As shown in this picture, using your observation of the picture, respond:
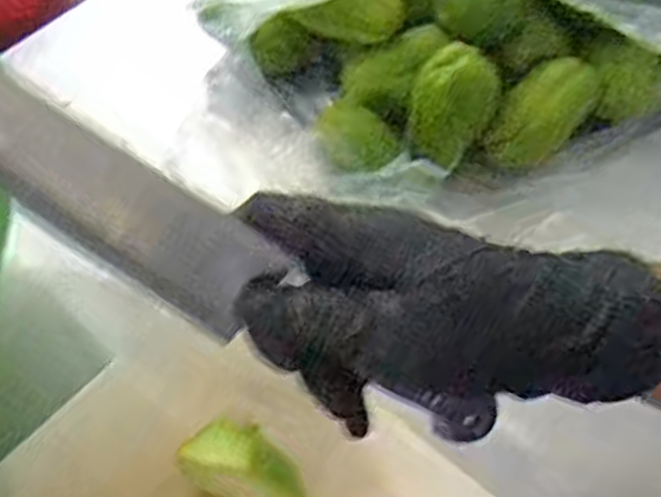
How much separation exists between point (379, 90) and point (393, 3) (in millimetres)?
67

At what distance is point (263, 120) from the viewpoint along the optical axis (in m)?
0.59

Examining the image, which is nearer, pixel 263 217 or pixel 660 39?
pixel 263 217

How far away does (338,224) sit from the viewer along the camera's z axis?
0.29 metres

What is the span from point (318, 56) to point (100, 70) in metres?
0.26

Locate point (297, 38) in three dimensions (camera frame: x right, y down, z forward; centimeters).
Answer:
(-2.7, -17.0, 67.3)

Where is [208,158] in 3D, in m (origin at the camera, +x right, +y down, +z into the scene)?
(-0.089, -0.066, 0.604)

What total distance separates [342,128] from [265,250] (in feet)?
1.06

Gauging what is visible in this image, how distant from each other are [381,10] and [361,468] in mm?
349

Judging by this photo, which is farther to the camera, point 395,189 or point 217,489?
point 395,189

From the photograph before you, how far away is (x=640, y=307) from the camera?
0.30 m

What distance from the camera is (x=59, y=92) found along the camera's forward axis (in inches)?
31.78

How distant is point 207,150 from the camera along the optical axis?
0.60m

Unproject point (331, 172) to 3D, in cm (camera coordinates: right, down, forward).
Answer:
(0.0, -5.4, 59.9)

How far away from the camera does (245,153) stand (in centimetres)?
60.1

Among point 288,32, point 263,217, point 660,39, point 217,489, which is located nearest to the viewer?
point 263,217

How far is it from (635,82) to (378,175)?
224mm

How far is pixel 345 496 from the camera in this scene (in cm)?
50.4

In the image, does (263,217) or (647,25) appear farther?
(647,25)

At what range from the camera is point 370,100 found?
0.67 metres

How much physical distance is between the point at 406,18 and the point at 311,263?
0.41 meters

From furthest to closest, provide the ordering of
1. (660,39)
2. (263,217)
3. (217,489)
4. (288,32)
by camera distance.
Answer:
1. (288,32)
2. (660,39)
3. (217,489)
4. (263,217)

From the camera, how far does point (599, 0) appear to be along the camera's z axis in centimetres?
60.0
